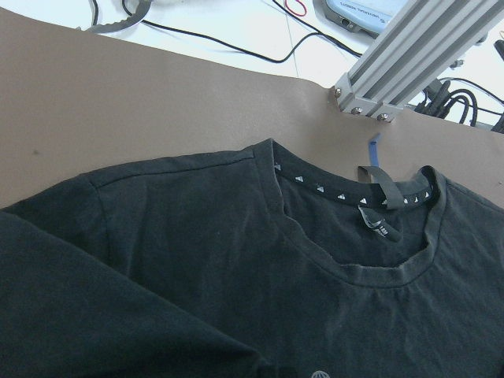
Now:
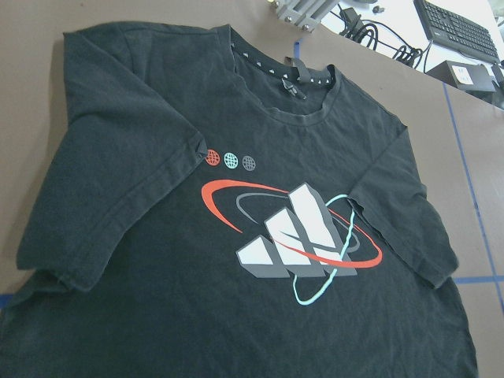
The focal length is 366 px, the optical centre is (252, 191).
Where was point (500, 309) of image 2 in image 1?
out of view
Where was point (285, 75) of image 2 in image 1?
[363, 200]
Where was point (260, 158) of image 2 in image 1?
[340, 368]
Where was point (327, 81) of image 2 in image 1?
[427, 194]
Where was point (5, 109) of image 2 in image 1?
out of view
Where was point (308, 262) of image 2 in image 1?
out of view
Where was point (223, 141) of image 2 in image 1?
[273, 353]
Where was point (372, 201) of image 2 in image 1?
out of view
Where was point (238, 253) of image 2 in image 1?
out of view
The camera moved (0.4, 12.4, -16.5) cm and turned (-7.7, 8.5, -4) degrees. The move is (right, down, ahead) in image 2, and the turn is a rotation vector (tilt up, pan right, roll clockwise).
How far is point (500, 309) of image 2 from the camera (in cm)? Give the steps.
In image 1: out of view, so can't triangulate
Depth by eye ≈ 60.3 cm
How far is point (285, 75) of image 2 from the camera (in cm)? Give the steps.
In image 1: (363, 200)
Lens distortion: small
Without the rotation = (363, 200) rotated by (7.7, -8.5, 4) degrees = (307, 157)
Shift in y = 157 - 75 = 82 px
Pixels from centre = 157 - 191 = -34 px
Depth = (focal length × move down - pixels from centre × move ahead) / shift = (366 × 12.4 - (-34) × (-16.5)) / 82 = (4538.4 - 561) / 82 = 3977.4 / 82 = 48.5 cm
